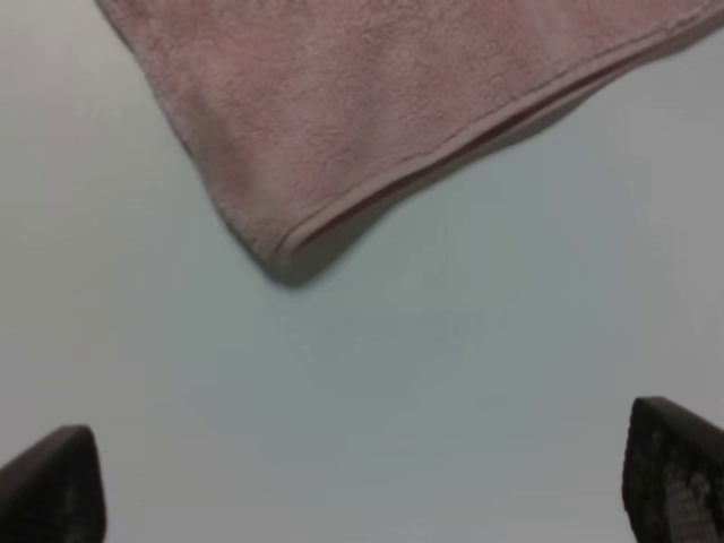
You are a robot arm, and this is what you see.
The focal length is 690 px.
- How far away from the viewer does the spot at (109, 187) sit?
- 27.9 cm
- What's the z-distance of the spot at (191, 333) from the camera?
- 28.1 cm
- How much distance separates the camera from the spot at (609, 342)?
- 31.2 cm
- Distance of the spot at (37, 489) from camera < 20 cm?
- yes
- Let me know the depth of the spot at (223, 91).
- 27.6 cm
- How far off is the spot at (706, 325) from whoever took this picture?
- 32.1 cm
- Could you estimate how far the spot at (84, 63) is from the camera?
- 28.0 cm
